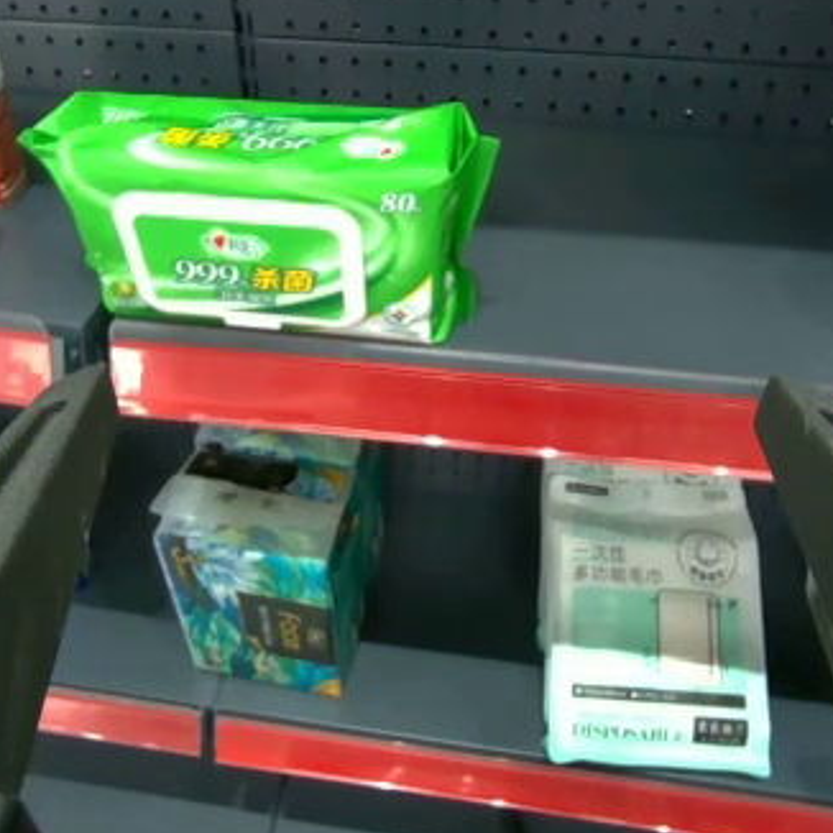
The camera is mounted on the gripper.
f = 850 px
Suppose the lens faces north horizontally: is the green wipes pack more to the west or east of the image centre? West
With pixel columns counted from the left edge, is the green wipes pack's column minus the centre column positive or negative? Negative
